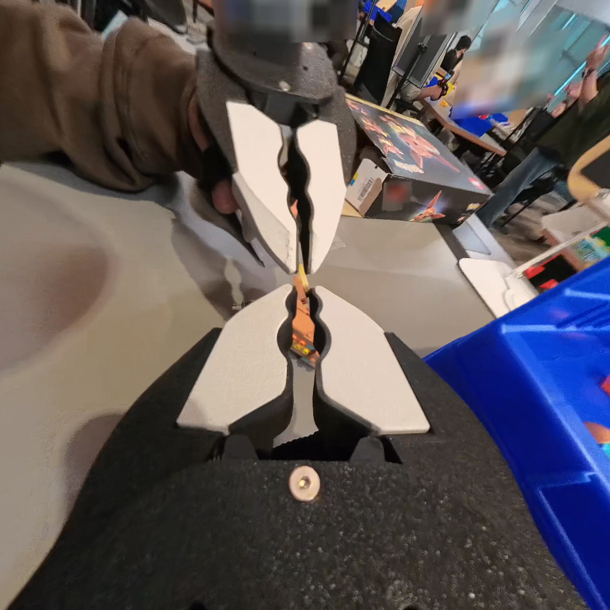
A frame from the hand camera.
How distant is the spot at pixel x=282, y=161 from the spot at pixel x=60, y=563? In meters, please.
Approximately 0.193 m
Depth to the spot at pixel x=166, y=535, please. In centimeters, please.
Approximately 4.3 cm
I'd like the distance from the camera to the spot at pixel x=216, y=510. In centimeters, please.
Approximately 4.6 cm
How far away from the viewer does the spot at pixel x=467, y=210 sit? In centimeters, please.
Approximately 48.3 cm
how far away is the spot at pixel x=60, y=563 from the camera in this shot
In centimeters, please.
Approximately 4.3 cm
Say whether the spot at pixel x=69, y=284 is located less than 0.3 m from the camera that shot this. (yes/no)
Yes
